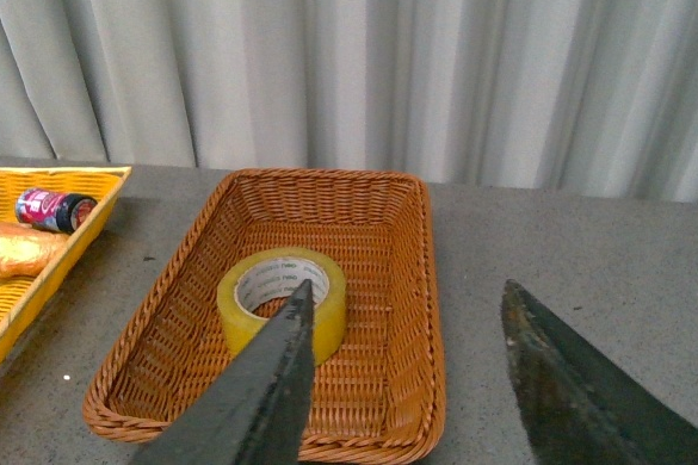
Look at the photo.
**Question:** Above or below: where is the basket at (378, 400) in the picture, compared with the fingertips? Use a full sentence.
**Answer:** In the picture, the basket at (378, 400) is below the fingertips.

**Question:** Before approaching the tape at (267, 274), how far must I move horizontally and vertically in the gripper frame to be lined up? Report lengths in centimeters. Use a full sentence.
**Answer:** In the gripper's own frame, pointing the fingers straight at the tape at (267, 274) calls for a shift of 9.5 cm left and 22.6 cm down.

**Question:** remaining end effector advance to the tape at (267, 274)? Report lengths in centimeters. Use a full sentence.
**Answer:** Measured along the approach axis, the fingertips are short of the tape at (267, 274) by 26.7 cm.

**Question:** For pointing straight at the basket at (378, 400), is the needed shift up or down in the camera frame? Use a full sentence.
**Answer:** From the wrist cam's viewpoint, getting the tool on the basket at (378, 400) means going down.

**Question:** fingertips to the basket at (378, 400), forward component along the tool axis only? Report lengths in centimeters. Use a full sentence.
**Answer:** The axial distance from the jaws to the basket at (378, 400) is 16.4 cm.

